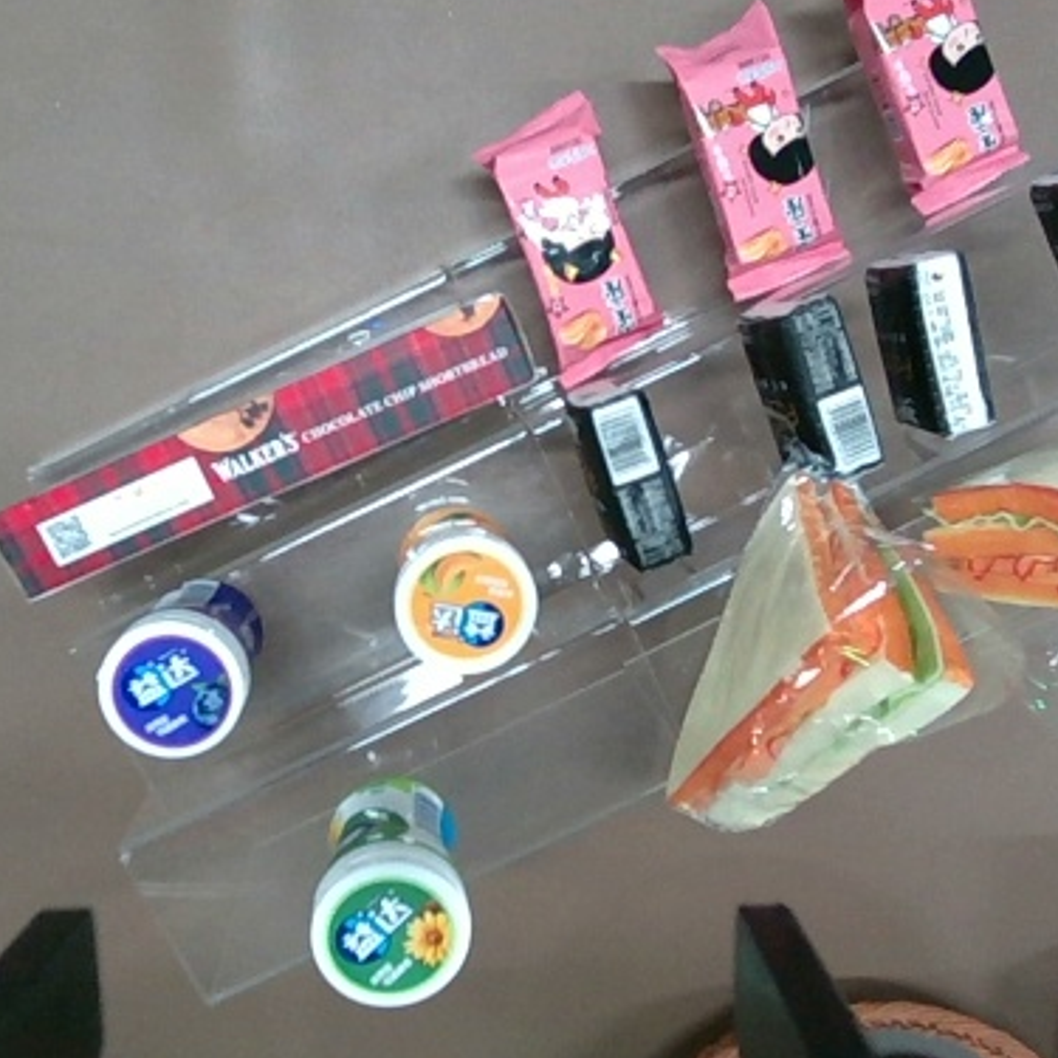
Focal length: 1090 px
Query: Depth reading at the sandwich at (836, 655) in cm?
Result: Around 35.1 cm.
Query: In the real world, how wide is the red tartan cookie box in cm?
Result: I'd estimate 4.0 cm.
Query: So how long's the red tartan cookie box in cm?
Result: My estimate is 23.7 cm.
